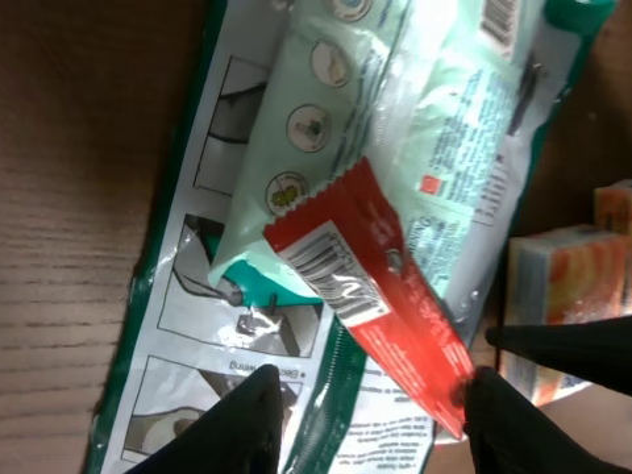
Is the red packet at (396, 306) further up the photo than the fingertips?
yes
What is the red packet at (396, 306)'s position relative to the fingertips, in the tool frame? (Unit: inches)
right by 0.3 inches, up by 0.1 inches, forward by 1.1 inches
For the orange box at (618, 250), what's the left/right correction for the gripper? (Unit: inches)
right by 4.3 inches
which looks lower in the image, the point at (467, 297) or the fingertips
the fingertips
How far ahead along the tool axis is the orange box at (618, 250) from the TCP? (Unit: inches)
3.7 inches
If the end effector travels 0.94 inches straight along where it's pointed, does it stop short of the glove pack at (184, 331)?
yes
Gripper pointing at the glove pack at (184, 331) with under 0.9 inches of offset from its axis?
no
